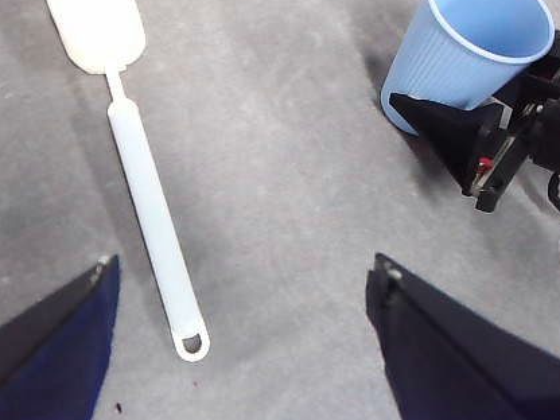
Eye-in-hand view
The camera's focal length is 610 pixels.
The cup brush at (135, 156) lies to the gripper's left.
The cup brush at (135, 156) lies ahead of the gripper tips, along the gripper axis, by 23.9 cm.
